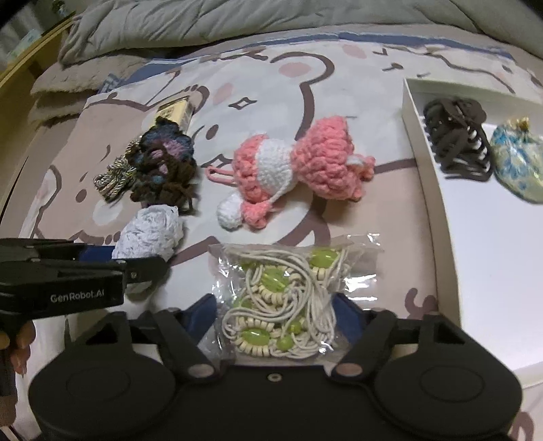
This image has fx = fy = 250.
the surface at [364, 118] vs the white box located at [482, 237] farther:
The surface at [364, 118]
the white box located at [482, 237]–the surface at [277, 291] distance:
16.8 cm
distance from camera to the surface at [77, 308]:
9.1 cm
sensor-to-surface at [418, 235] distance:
17.0 cm
